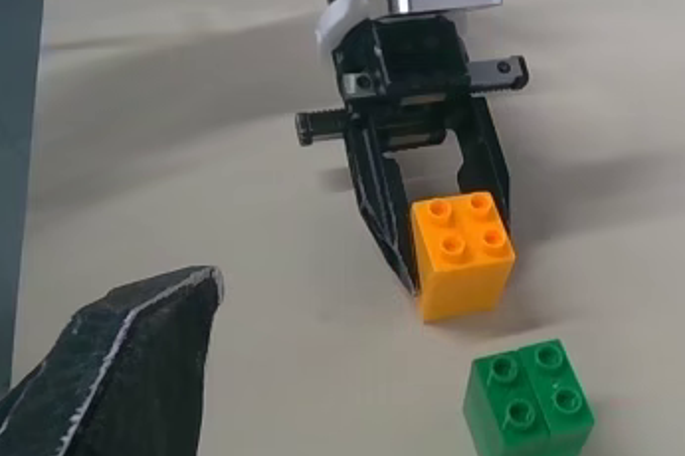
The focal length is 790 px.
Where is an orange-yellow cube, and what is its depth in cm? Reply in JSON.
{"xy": [466, 256], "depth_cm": 27.3}
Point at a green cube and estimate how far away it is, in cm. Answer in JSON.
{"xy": [527, 411], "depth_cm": 24.1}
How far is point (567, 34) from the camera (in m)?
0.41
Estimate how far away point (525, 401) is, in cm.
24.0
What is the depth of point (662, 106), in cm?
37.8
